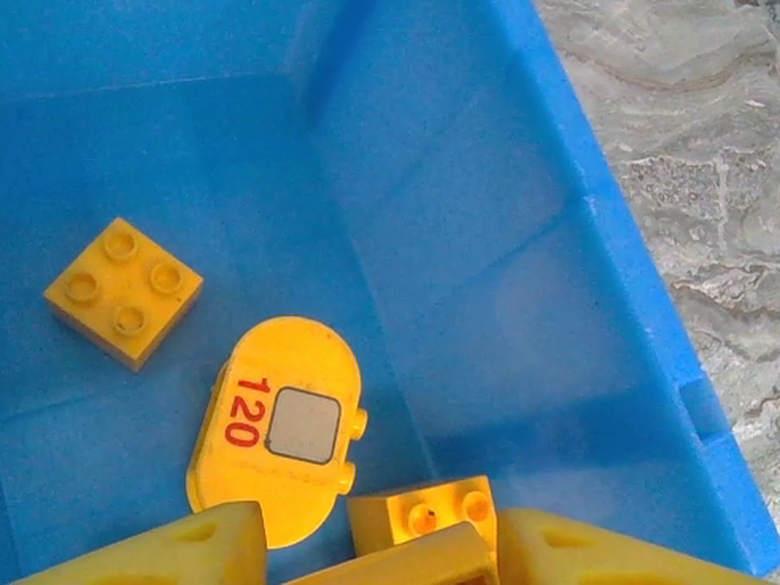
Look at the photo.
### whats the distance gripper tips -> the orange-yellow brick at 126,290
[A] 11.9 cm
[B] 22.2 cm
A

